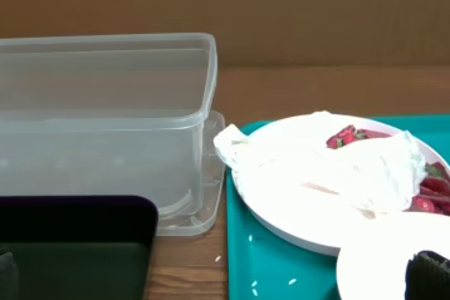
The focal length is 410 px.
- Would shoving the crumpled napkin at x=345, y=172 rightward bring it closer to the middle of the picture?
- no
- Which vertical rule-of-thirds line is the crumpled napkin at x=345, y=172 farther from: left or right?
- left
